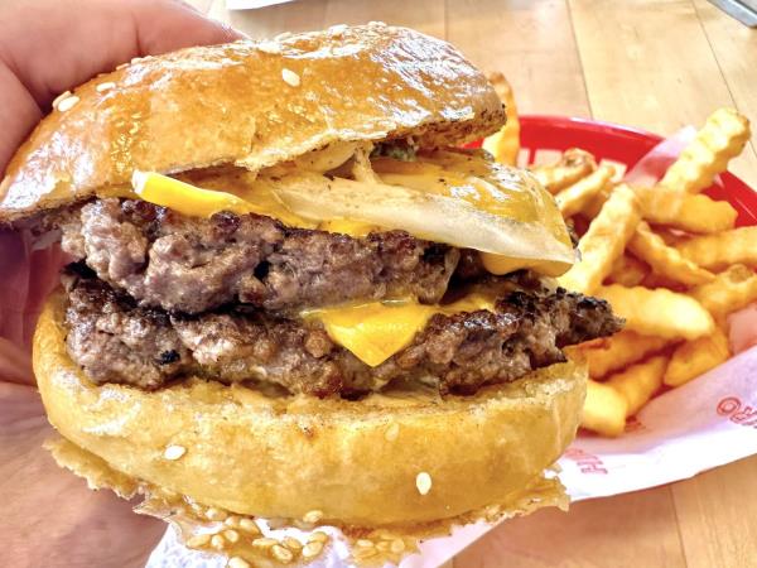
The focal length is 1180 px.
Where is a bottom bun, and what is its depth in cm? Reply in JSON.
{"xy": [314, 438], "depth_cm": 22.3}
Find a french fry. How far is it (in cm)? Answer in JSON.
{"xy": [659, 312], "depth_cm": 32.2}
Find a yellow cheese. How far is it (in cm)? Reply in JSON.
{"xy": [390, 171], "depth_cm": 24.9}
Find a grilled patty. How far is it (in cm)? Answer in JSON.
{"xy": [312, 351], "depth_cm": 22.7}
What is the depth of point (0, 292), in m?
0.297
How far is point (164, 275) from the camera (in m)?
0.223
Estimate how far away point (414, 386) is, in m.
0.238
